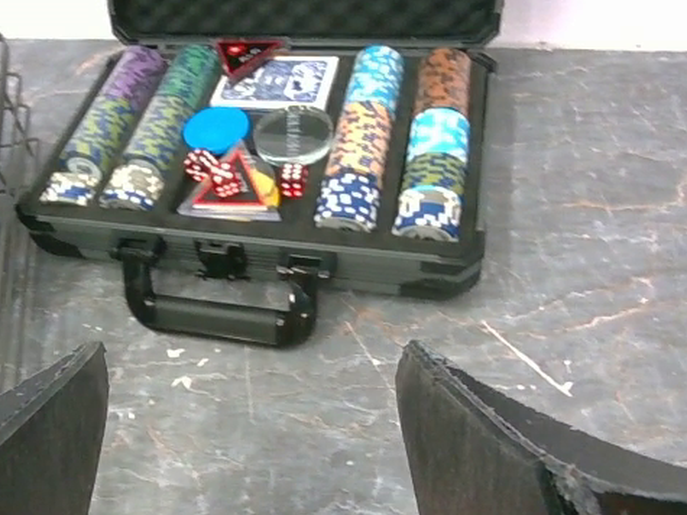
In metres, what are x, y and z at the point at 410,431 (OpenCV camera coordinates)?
(0.014, 0.038, 0.138)

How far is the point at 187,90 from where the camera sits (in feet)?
1.599

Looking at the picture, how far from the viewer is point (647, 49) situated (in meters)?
0.576

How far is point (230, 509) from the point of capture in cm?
35.9

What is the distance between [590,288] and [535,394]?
0.290 ft

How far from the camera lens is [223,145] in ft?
1.490

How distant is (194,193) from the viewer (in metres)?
0.434

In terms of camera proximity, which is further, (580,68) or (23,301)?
(580,68)

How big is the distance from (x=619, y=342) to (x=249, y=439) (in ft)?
0.782

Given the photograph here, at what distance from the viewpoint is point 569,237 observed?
462 millimetres

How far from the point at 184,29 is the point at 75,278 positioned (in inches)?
9.69

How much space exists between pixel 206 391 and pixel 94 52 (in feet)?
1.406

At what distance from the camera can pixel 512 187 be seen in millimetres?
493

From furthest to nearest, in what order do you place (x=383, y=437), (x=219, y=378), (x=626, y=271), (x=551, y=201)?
(x=551, y=201), (x=626, y=271), (x=219, y=378), (x=383, y=437)

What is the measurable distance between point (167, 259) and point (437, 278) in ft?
0.606

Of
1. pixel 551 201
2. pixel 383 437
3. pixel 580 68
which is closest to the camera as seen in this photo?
pixel 383 437

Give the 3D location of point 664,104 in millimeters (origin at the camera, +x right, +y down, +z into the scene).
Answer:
(250, -120, 535)

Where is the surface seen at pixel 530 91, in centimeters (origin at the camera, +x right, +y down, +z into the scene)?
(15.3, -13.8, 55.4)

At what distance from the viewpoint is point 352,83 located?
47.8cm

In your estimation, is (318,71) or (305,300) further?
(318,71)

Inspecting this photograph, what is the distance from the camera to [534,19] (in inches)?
23.18

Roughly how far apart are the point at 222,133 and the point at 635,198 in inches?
11.91

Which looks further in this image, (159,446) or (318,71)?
(318,71)
